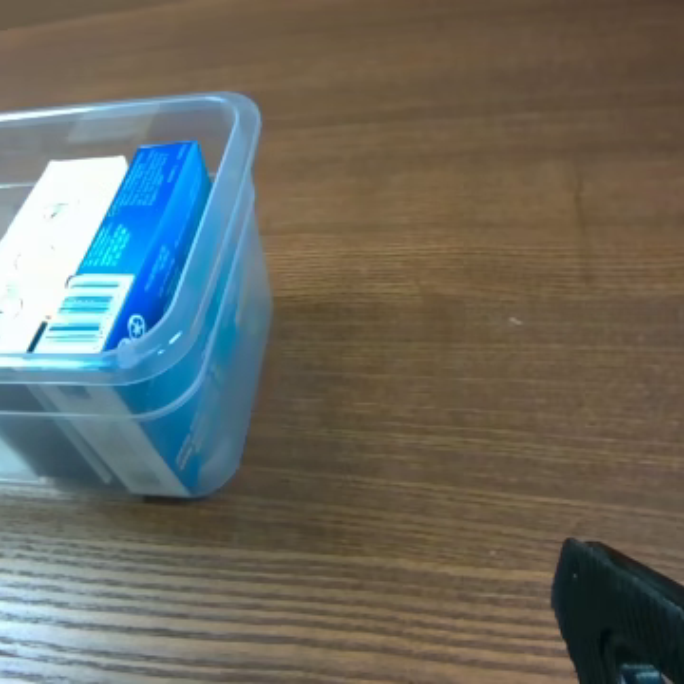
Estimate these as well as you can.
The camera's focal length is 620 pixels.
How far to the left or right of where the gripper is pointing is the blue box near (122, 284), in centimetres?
The lateral offset of the blue box near (122, 284) from the gripper fingertips is 5 centimetres to the left.
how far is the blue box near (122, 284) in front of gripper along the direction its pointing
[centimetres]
The fingertips would draw level with the blue box near (122, 284) after a forward move of 11 centimetres.
